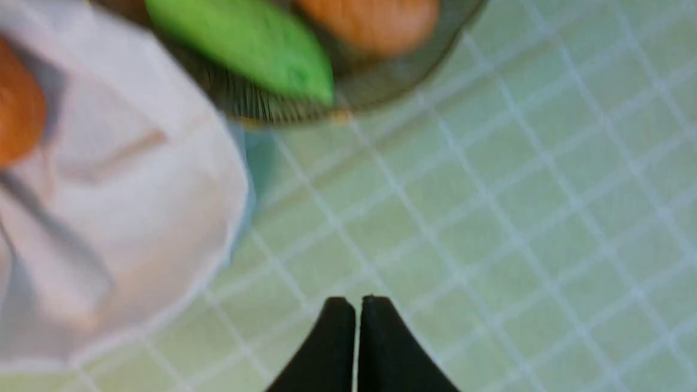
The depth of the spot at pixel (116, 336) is 29.9 cm.
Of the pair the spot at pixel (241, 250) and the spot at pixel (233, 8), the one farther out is the spot at pixel (241, 250).
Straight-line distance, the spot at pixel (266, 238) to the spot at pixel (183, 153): 7.3 cm.
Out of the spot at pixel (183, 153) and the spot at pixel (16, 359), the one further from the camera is the spot at pixel (183, 153).
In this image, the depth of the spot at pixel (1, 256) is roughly 30.6 cm.
